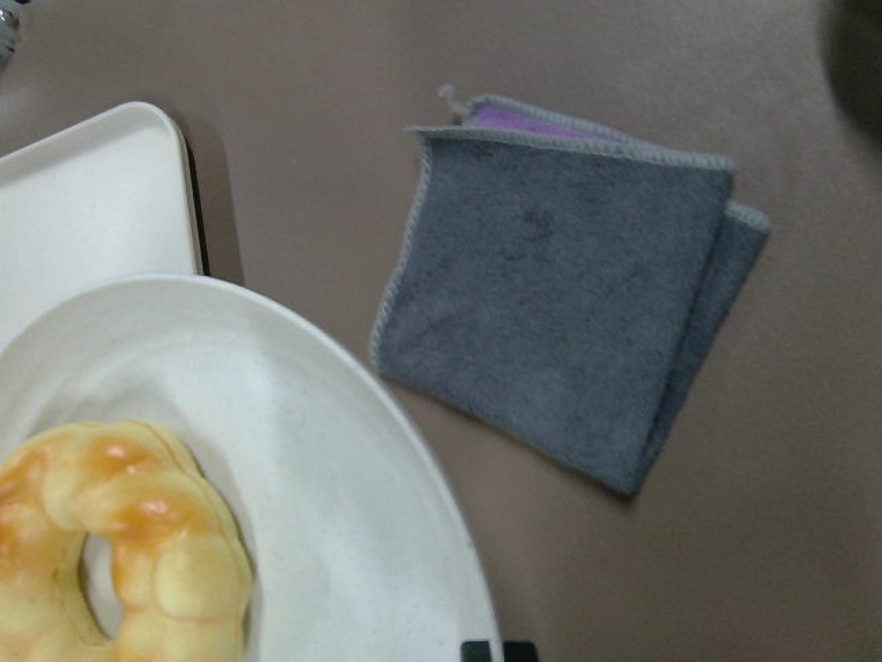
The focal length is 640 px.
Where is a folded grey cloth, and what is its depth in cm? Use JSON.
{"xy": [564, 277], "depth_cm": 25.8}
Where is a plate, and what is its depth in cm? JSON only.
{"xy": [317, 454], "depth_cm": 17.5}
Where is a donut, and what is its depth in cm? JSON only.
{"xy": [123, 553], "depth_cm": 18.1}
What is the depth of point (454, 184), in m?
0.28
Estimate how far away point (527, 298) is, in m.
0.26
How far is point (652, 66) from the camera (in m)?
0.26
